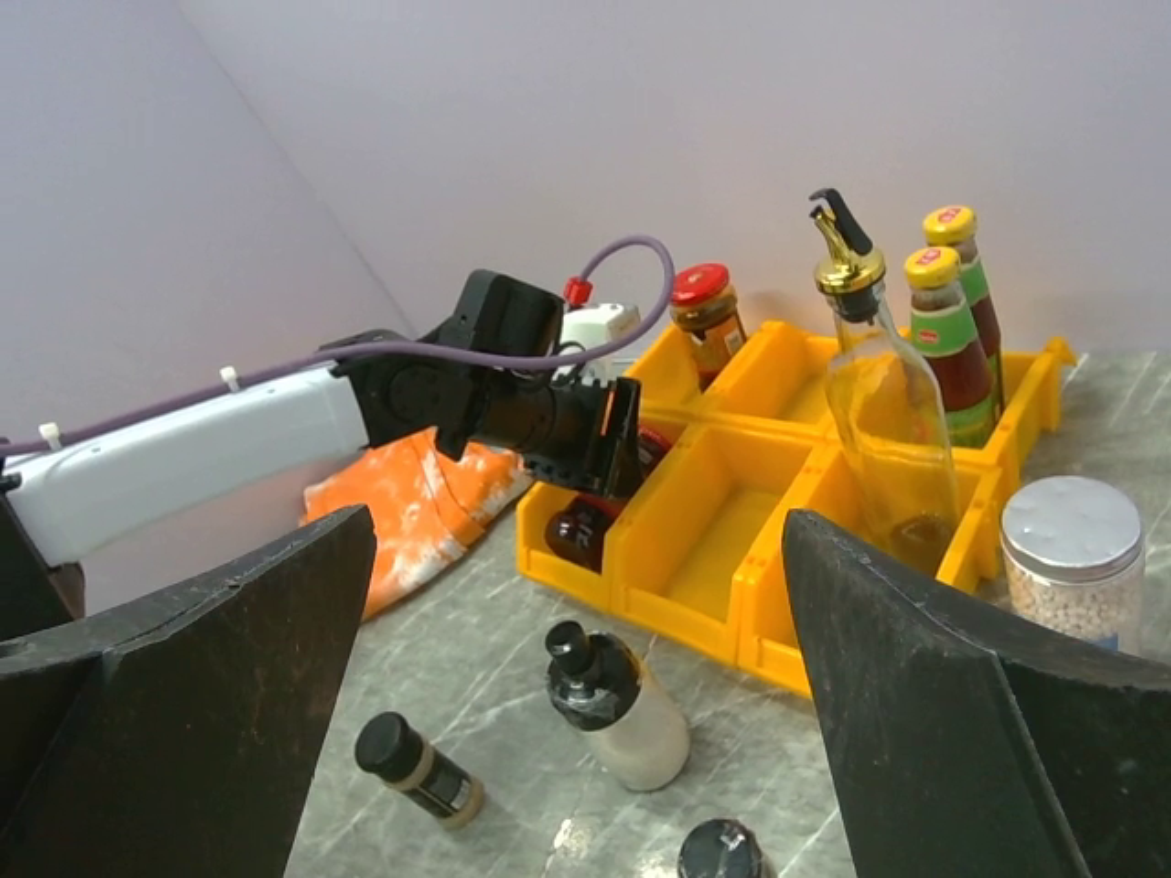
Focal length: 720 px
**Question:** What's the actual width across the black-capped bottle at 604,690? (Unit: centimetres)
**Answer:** 5.6

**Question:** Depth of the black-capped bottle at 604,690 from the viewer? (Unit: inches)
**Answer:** 17.0

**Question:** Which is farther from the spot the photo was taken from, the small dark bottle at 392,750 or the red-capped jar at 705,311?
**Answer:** red-capped jar

